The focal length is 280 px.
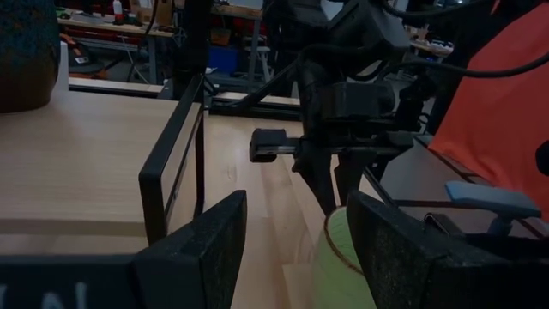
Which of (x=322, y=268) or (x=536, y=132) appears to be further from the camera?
(x=536, y=132)

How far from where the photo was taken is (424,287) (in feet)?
0.202

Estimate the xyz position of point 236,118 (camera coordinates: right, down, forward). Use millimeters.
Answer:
(-97, -93, 672)

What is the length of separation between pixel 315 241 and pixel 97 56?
11.857 feet

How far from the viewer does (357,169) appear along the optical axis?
30.5 cm

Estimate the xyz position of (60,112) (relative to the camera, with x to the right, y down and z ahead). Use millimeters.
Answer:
(-194, -41, 247)

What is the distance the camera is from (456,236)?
13.15 inches

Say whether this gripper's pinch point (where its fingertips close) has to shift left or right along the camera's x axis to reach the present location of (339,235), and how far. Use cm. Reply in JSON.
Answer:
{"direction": "right", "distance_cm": 5.0}

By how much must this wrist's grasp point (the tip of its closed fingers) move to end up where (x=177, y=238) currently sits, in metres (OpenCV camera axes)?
(-0.034, 0.001, -0.042)

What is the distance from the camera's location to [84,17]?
104.12 inches

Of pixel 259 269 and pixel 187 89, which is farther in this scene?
pixel 259 269

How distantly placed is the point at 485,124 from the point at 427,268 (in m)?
2.890

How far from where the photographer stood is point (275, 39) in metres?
0.342

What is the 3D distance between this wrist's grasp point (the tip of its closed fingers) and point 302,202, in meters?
0.329

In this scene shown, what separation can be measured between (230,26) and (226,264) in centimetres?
332.1

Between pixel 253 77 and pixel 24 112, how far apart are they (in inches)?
105.45

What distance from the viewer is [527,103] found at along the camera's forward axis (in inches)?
80.68

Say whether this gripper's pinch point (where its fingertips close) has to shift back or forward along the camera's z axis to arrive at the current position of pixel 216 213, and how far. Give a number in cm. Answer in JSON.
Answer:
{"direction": "back", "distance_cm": 2.6}

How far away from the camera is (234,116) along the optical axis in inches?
26.99

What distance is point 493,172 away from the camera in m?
2.303

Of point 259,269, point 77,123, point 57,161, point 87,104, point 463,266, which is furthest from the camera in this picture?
point 259,269

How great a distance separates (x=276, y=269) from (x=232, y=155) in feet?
0.841

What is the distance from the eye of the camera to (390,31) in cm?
27.6

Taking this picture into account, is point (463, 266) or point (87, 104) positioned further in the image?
point (87, 104)

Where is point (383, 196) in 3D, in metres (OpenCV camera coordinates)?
(0.184, 0.067, 0.480)

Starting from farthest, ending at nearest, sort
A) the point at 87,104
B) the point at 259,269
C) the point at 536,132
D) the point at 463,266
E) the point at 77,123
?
the point at 536,132
the point at 259,269
the point at 87,104
the point at 77,123
the point at 463,266

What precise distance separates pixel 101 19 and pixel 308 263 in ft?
10.660
